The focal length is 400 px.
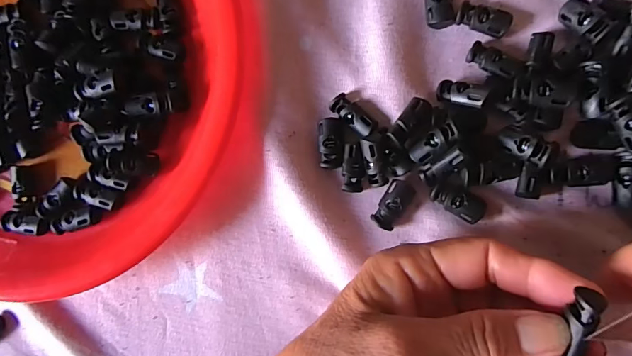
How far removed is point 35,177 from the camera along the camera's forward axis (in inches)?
9.80

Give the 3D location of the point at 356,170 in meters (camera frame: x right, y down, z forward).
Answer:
(0.022, -0.004, 0.218)

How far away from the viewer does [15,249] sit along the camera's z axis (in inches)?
9.61

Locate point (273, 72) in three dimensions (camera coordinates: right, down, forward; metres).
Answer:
(-0.023, -0.058, 0.224)

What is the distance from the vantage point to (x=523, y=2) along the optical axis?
8.42 inches

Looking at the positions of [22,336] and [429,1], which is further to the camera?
[22,336]

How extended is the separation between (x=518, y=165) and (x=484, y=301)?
0.070m

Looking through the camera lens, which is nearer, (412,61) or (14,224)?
(412,61)

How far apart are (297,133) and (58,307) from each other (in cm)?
17.8

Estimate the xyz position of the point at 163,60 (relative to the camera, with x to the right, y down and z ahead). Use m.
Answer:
(-0.090, -0.069, 0.238)

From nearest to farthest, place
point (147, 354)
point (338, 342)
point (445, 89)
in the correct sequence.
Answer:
point (338, 342)
point (445, 89)
point (147, 354)

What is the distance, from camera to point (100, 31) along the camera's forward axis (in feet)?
0.791

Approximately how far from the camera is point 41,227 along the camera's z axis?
9.54 inches

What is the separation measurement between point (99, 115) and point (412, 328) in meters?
0.195

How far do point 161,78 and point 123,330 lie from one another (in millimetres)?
151

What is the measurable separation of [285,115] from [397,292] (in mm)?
111

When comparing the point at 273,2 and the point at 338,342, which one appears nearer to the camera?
the point at 338,342

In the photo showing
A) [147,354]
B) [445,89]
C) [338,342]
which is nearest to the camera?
[338,342]

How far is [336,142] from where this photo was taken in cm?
22.1

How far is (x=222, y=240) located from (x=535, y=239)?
169 mm

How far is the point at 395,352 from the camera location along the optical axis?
0.477ft

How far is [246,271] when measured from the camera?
0.757ft

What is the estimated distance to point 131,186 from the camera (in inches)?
9.25
